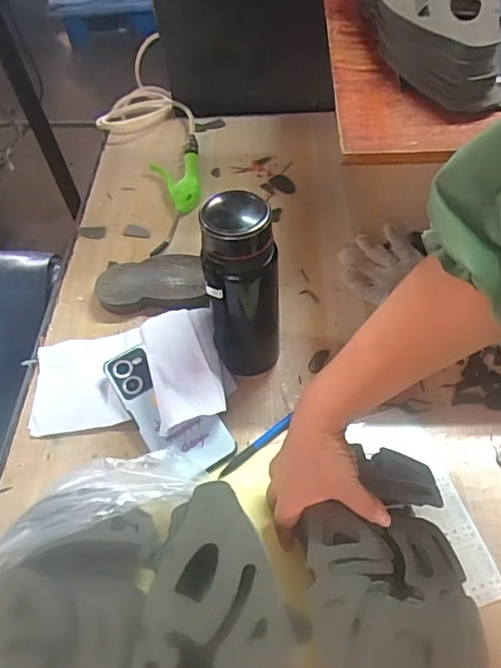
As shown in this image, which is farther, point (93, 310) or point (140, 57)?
point (140, 57)

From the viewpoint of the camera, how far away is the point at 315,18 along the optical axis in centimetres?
90.6

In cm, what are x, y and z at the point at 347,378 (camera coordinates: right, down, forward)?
(7.3, 3.3, 37.5)

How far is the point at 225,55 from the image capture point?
0.956 meters

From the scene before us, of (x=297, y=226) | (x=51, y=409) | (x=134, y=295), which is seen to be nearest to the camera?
(x=51, y=409)

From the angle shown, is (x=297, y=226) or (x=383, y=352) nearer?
(x=383, y=352)

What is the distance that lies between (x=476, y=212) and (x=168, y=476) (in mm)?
343

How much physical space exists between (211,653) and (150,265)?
1.516 feet

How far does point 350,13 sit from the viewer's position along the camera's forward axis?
0.588m

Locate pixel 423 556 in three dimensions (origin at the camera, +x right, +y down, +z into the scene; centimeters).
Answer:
(13.9, 17.9, 40.7)

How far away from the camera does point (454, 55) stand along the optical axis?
423 mm

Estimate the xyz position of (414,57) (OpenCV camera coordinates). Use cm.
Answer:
(15.3, -25.8, 46.3)

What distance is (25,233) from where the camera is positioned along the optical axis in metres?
1.899

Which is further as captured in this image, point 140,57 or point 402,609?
point 140,57

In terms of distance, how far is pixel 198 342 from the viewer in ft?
1.768

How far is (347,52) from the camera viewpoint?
0.530 m

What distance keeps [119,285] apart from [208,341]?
0.190 meters

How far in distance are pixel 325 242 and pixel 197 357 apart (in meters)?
0.305

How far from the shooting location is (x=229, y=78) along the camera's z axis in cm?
99.7

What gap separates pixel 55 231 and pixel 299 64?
127.3 cm

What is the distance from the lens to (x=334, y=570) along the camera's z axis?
1.339ft

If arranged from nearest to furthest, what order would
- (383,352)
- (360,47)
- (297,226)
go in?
(383,352), (360,47), (297,226)

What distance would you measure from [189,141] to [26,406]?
1.682 ft
